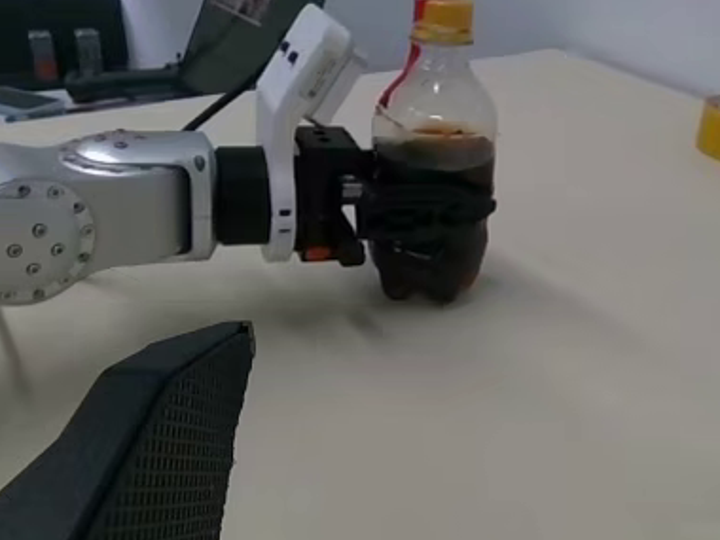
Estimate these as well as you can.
* **distance camera to pixel (569, 514):** 0.284 m.
* **pixel (252, 307) to the dark drink at (432, 169) dist:** 0.124 m.
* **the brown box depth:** Not found.
